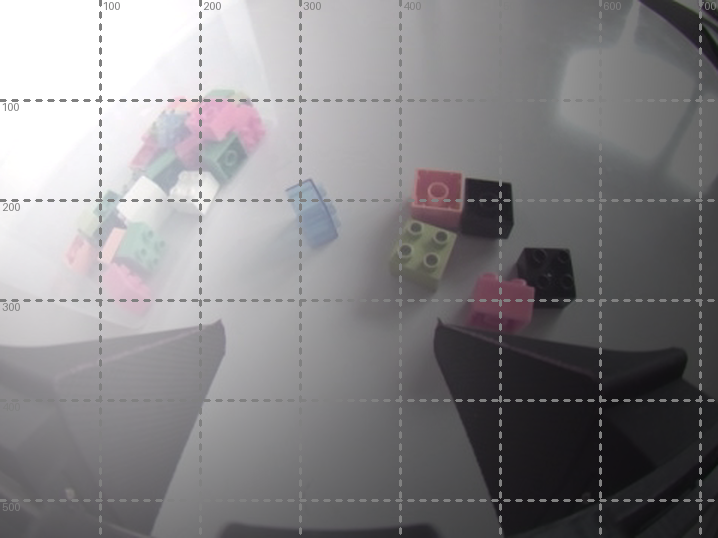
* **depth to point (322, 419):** 18.0 cm
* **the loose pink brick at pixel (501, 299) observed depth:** 16.2 cm
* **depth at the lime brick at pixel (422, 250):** 19.4 cm
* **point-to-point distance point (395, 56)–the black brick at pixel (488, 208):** 22.8 cm
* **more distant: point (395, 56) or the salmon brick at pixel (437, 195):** point (395, 56)
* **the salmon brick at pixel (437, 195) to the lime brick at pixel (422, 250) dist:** 4.4 cm
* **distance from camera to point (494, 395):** 7.4 cm
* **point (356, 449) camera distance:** 17.0 cm
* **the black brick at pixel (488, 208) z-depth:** 19.6 cm
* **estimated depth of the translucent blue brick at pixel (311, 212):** 20.4 cm
